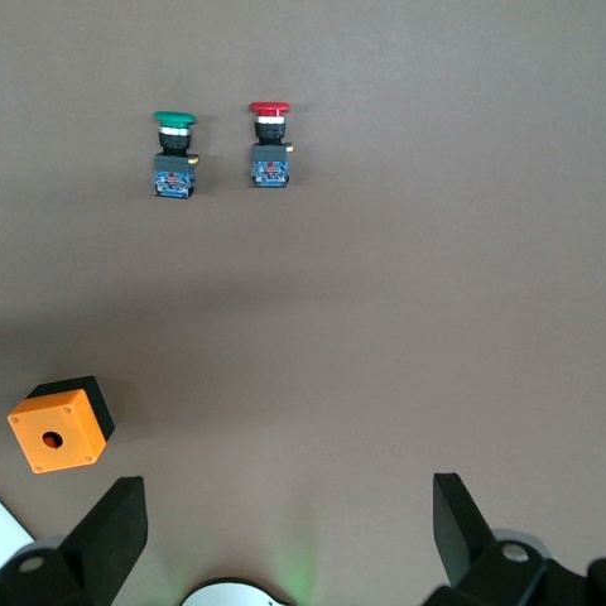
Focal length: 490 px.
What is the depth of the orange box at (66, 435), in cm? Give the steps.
Physical size ~ 10.1 cm
Edge pixels: (45, 384), (78, 465)
Size in pixels = sqrt((78 - 45)**2 + (465 - 384)**2) = 87 px
Distance = focal length * physical size / size in pixels = 490 * 10.1 / 87 = 56.9 cm
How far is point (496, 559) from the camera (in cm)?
10.2
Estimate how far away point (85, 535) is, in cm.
11.6
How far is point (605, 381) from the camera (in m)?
0.607
